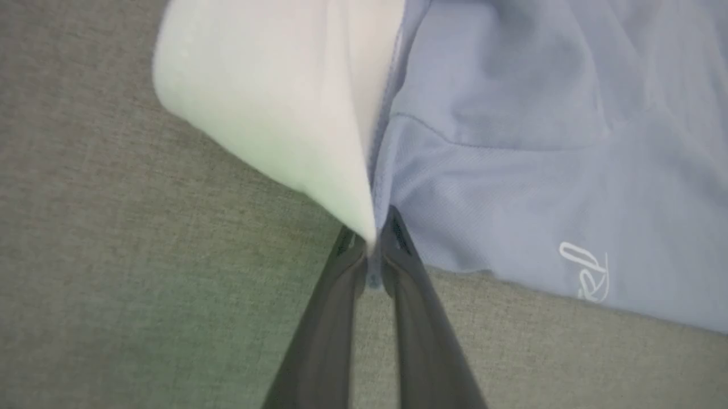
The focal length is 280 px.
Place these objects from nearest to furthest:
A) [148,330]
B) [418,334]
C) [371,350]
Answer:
[418,334]
[148,330]
[371,350]

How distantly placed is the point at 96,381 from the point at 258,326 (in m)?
0.06

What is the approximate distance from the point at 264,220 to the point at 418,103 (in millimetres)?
74

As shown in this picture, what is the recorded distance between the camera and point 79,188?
0.08 meters

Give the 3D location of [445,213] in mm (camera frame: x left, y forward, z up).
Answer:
(-32, 110, -8)

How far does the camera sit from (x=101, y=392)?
88mm

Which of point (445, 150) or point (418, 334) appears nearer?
point (418, 334)

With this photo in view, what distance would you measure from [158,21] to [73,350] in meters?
0.11

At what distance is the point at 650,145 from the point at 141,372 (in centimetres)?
26.1

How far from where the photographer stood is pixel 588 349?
0.14 m

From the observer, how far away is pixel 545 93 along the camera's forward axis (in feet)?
0.40

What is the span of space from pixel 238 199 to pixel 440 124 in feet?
0.27

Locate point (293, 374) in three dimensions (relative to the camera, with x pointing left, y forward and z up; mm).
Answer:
(13, 51, -34)

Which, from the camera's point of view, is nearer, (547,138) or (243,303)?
(243,303)

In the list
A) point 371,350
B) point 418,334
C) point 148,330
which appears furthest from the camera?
point 371,350

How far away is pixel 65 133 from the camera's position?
0.273 feet

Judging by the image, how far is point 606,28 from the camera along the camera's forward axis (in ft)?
0.46

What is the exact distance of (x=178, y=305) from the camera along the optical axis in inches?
3.64

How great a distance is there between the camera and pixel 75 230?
0.275ft

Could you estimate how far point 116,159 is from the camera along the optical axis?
0.286 ft

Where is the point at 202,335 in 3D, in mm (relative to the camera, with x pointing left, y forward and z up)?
(56, 95, -50)

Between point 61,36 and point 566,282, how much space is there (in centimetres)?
22.5

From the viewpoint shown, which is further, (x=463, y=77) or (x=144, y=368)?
(x=463, y=77)
